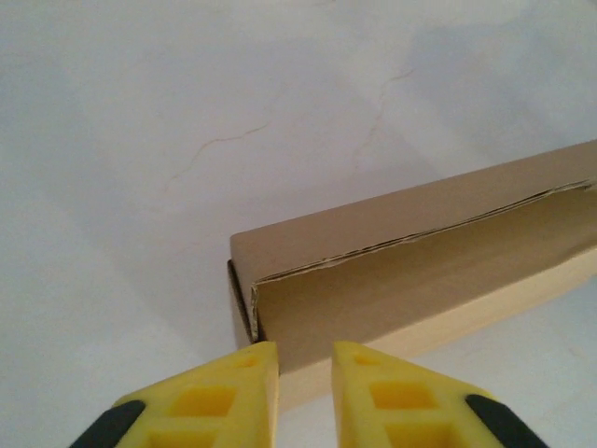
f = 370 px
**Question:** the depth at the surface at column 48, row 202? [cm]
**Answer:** Roughly 32.6 cm.

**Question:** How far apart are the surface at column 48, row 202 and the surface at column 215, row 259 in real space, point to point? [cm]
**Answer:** Best guess: 16.0 cm.

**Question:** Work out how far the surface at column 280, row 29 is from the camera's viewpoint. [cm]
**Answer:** It's 49.2 cm away.

